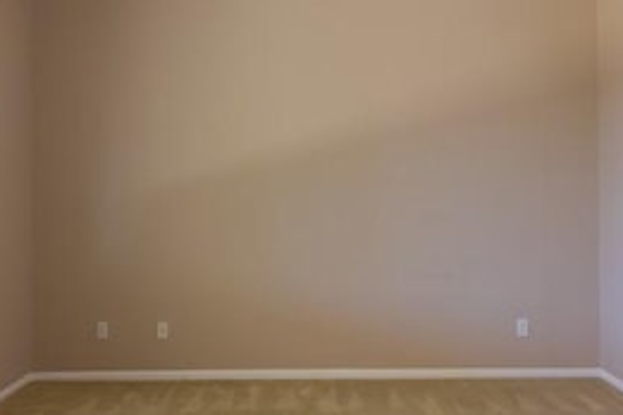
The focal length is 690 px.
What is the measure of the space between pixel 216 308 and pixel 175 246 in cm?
49

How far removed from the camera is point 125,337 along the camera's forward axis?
179 inches

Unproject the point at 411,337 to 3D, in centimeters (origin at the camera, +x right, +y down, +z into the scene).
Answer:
(66, 85, 457)

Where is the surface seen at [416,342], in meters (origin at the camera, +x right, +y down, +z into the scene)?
(0.69, 0.89, 4.57)

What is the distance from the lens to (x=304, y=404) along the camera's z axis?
3985mm

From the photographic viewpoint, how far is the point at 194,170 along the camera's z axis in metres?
4.55

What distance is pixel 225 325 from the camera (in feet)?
15.0

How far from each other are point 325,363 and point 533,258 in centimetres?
154

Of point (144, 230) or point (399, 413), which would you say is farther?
point (144, 230)

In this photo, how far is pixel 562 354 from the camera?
4.57 metres

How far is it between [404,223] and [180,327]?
1.63 meters

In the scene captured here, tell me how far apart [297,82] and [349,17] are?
1.80 ft

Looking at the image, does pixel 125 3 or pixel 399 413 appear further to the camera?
pixel 125 3

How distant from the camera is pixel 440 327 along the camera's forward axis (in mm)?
4569

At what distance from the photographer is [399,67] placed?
4569 millimetres

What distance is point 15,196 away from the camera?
429 centimetres

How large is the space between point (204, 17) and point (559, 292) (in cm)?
296

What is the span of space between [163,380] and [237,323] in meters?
0.60

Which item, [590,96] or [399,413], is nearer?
[399,413]

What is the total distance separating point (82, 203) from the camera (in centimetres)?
456

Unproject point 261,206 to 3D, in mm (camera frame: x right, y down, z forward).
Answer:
(-331, -11, 4554)
